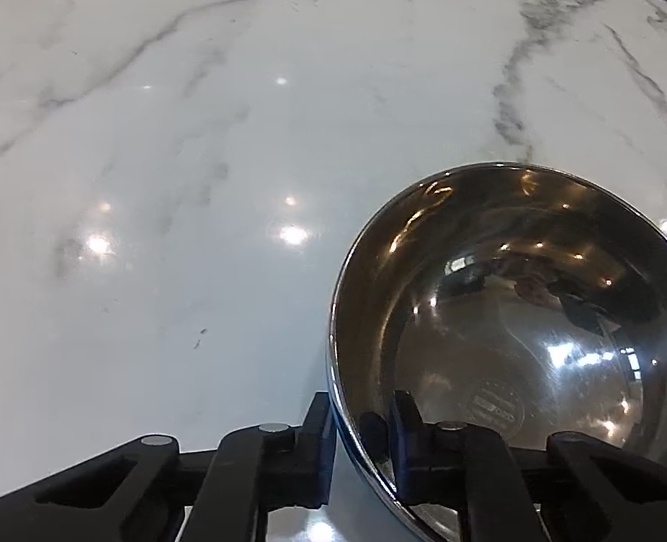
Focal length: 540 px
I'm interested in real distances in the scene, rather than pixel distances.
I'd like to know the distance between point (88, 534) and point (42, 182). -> 22.2 centimetres.
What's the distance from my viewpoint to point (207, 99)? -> 27.3 centimetres.
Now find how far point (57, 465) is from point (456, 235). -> 16.4 centimetres.
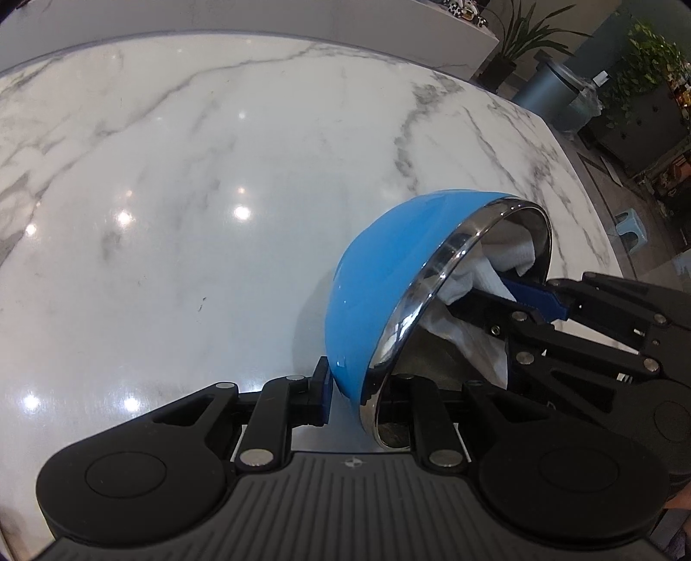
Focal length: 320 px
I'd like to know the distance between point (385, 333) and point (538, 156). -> 46.4 centimetres.
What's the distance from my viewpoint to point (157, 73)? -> 21.4 centimetres.
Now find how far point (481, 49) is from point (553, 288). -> 157.9 centimetres.
